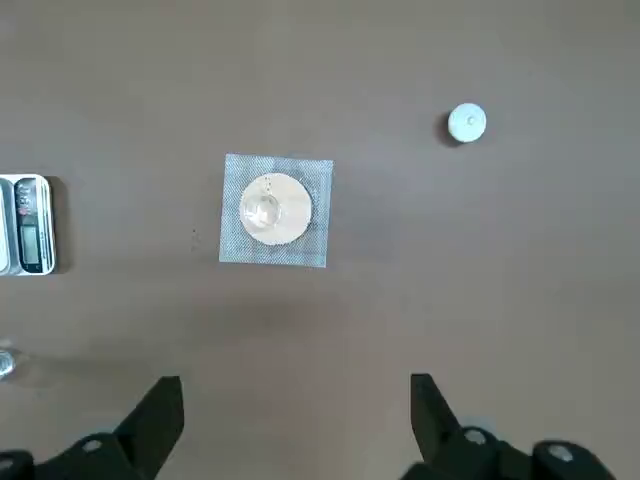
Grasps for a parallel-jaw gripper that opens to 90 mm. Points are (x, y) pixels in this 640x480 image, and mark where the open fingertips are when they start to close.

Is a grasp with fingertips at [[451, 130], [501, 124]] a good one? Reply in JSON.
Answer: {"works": false, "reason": "finger_hits_object"}

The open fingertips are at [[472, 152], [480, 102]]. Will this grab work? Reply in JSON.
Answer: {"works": true}

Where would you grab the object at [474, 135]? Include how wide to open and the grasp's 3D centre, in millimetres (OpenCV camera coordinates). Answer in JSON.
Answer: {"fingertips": [[449, 104], [473, 147]], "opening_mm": 71, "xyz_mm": [201, -166, 553]}

